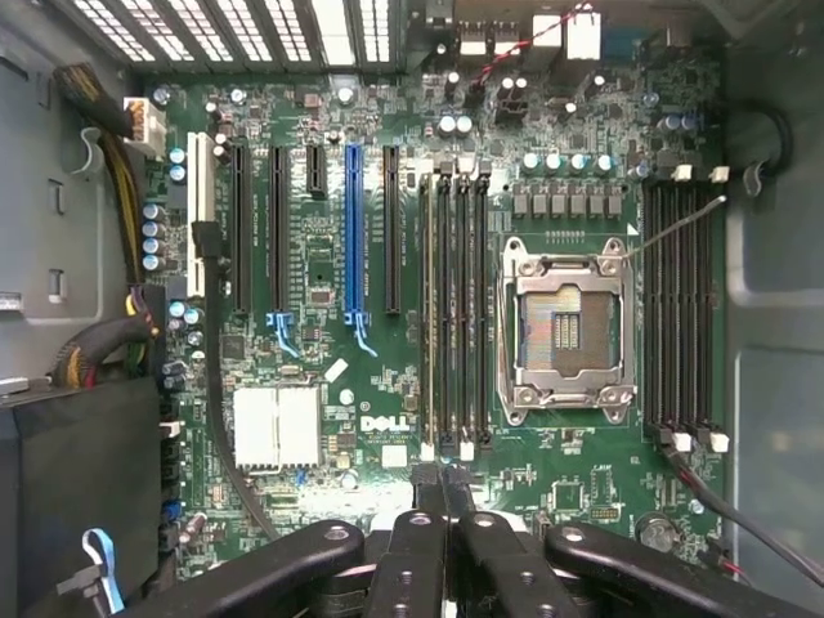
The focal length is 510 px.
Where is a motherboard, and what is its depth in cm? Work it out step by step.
Pixel: (439, 301)
Endpoints: (167, 323), (723, 304)
Apparent span = sqrt((723 - 167)^2 + (323 - 304)^2) = 556 px
Real span: about 30.5 cm
Depth = focal length * real span / apparent span = 510 * 30.5 / 556 = 28.0 cm
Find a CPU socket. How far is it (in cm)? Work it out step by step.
Pixel: (564, 331)
Endpoints: (564, 256), (566, 409)
Apparent span = sqrt((566 - 564)^2 + (409 - 256)^2) = 153 px
Real span: about 8.4 cm
Depth = focal length * real span / apparent span = 510 * 8.4 / 153 = 28.0 cm
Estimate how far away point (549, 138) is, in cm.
28.2
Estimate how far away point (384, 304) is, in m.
0.279
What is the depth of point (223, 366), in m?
0.278
